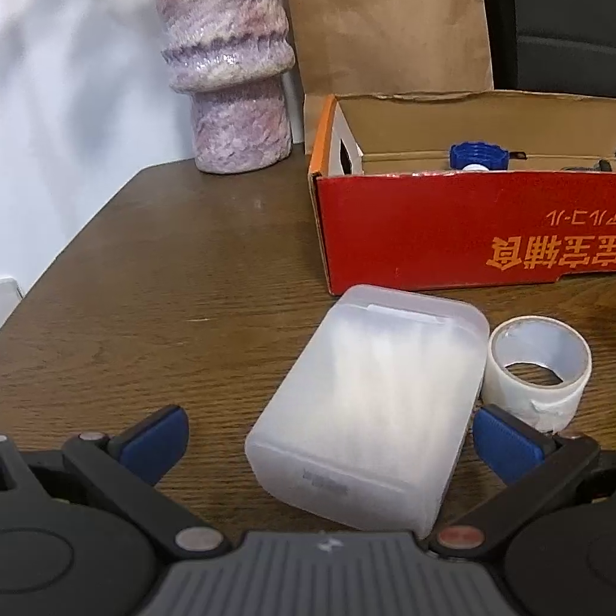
1. With only the camera's flash lighting them and equally reflective surfaces, which should I tell someone will look dimmer, the white tape roll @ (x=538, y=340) or the purple vase?
the purple vase
2. To set a block down between the purple vase and the white tape roll in the image, which side of the white tape roll should it go on, right or left?
left
3. If tape were laid horizontally from the left edge of the picture, which would it reach using less tape, the purple vase or the white tape roll?
the purple vase
4. Would an on-camera flash light the white tape roll less strongly than the purple vase?
no
